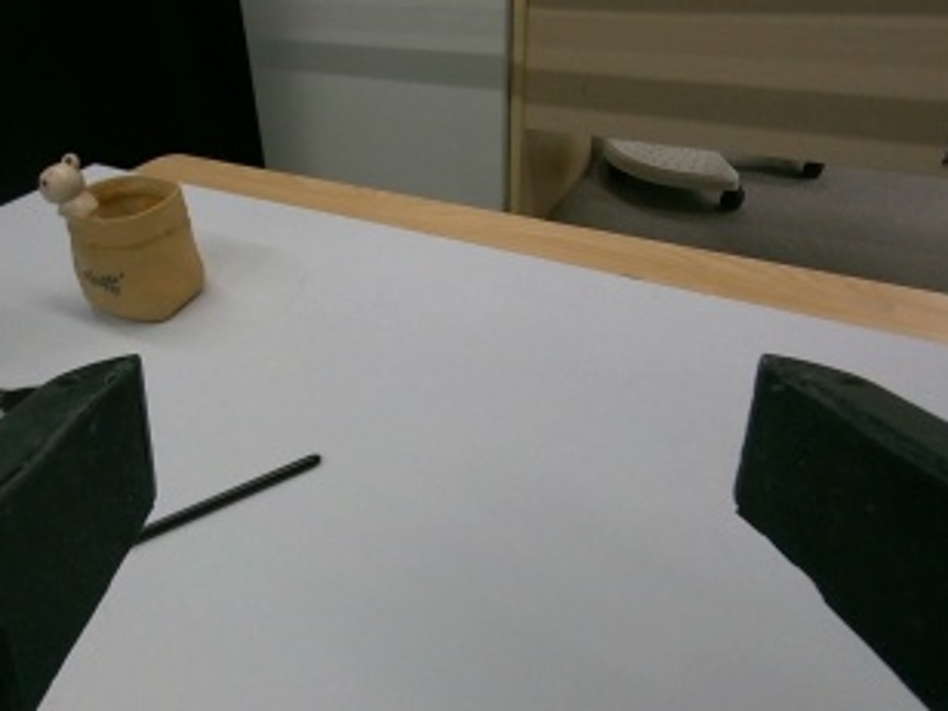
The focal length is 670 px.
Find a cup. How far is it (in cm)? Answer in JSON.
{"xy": [133, 247], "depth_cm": 41.3}
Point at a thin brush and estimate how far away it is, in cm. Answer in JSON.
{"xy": [229, 494], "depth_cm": 31.4}
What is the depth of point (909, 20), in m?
1.095
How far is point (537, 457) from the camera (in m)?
0.323
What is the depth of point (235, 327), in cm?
43.4
